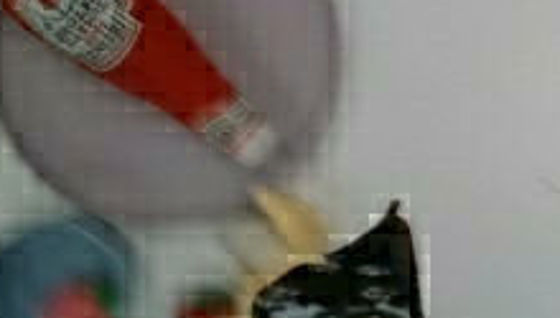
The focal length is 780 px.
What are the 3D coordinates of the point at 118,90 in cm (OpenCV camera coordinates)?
(-12.2, -5.3, 61.5)

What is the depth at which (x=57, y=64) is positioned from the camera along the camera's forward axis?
0.617 meters

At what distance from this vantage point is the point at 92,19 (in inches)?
22.28

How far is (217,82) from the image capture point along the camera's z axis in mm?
589

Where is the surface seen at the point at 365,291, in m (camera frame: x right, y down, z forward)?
(0.014, 0.021, 0.128)

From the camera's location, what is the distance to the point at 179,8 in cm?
60.2

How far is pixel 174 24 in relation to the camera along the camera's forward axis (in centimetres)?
58.3

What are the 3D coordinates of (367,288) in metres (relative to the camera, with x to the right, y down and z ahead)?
(0.014, 0.021, 0.129)

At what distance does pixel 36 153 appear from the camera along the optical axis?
624mm

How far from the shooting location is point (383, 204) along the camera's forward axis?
0.609 metres

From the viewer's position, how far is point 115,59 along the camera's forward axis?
571 millimetres

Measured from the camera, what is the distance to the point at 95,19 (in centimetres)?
56.6
